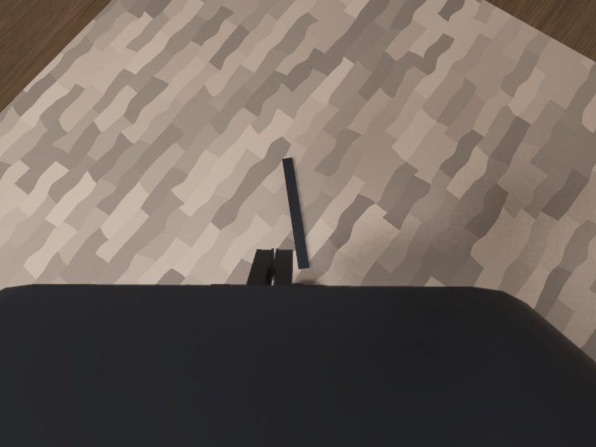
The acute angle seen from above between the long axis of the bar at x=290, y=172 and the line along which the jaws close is 81°.
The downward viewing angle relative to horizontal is 80°.
